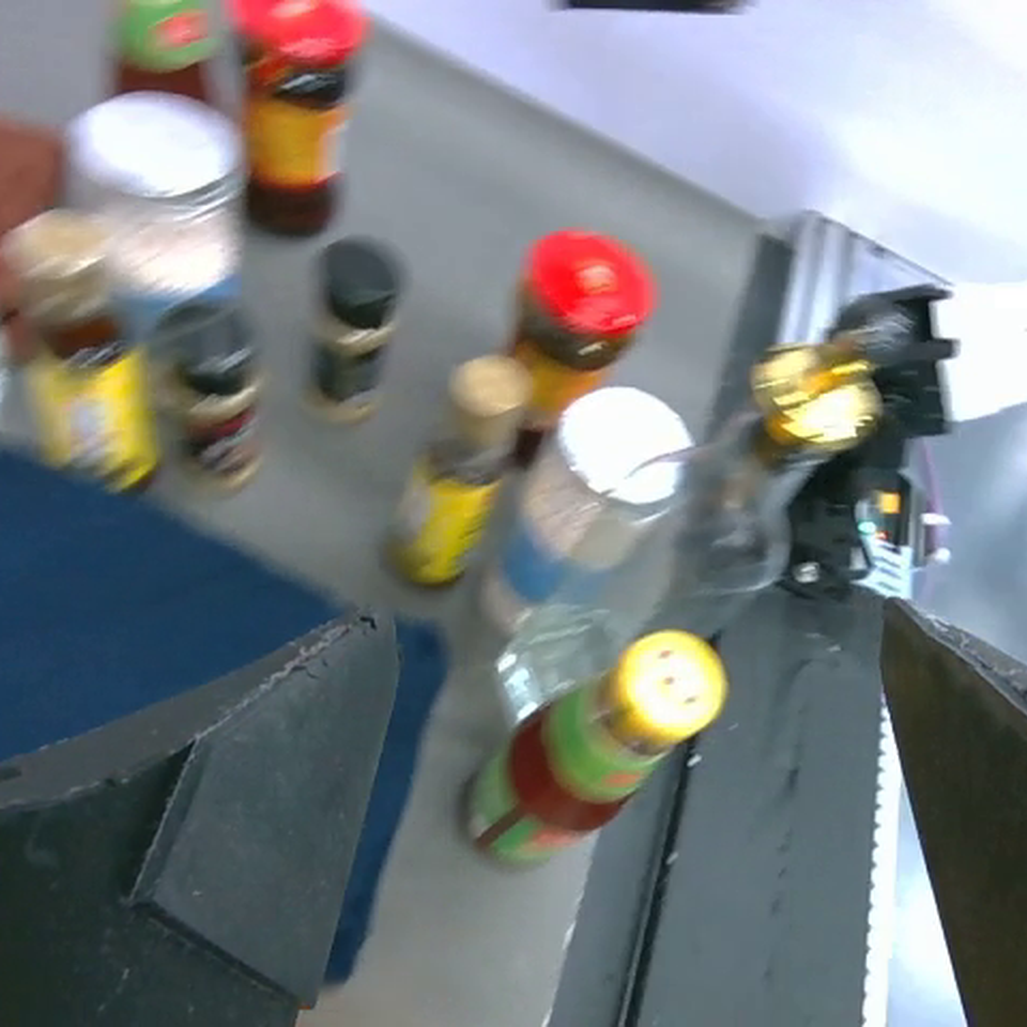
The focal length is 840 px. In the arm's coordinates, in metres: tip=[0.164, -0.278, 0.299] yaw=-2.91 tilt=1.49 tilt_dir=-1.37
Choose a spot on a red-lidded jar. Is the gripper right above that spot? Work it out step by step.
Red-lidded jar: pixel (298, 43)
Going straight down, the gripper lands at: (425, 903)
Error right in the picture ~ -0.142 m
Error up in the picture ~ 0.375 m
Picture right, in the arm's axes = (cos(yaw), sin(yaw)) = (cos(-2.91), sin(-2.91)) = (-0.973, -0.230)
Picture up, in the arm's axes = (-sin(yaw), cos(yaw)) = (0.230, -0.973)
Move = error right * picture right + error up * picture up = -0.142 * (-0.973, -0.230) + 0.375 * (0.230, -0.973) = (0.224, -0.332) m
Target = tip + move = (0.164, -0.278) + (0.224, -0.332) = (0.388, -0.610) m
Length of the move = sqrt(0.224**2 + (-0.332)**2) = 0.400 m
Lined up (within 0.02 m)? 0.400 >= 0.02, so no
